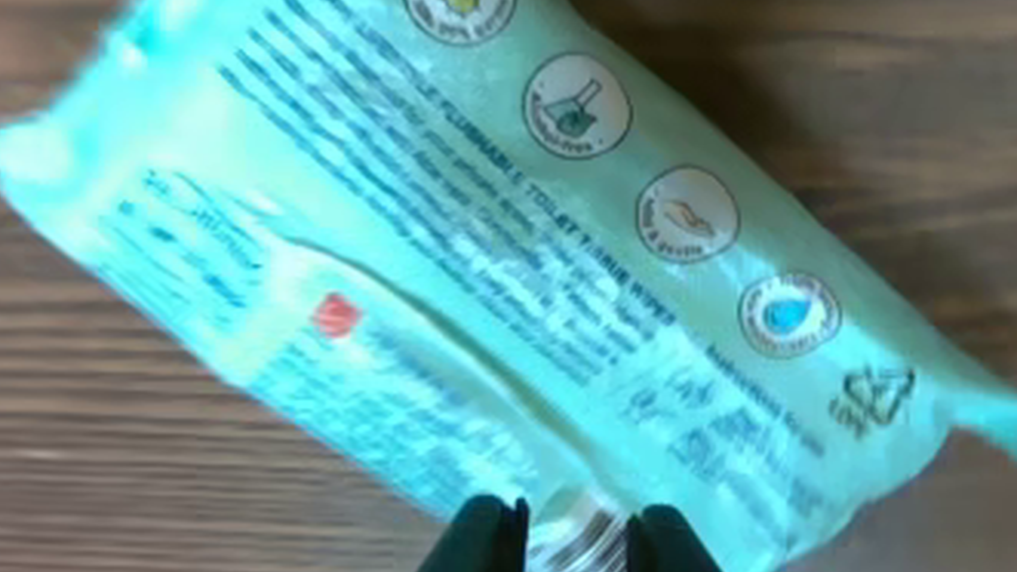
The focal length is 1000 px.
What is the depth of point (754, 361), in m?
0.128
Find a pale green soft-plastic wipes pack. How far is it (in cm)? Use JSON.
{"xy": [443, 232], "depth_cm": 12.2}
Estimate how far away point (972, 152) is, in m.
0.139
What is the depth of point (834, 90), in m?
0.138
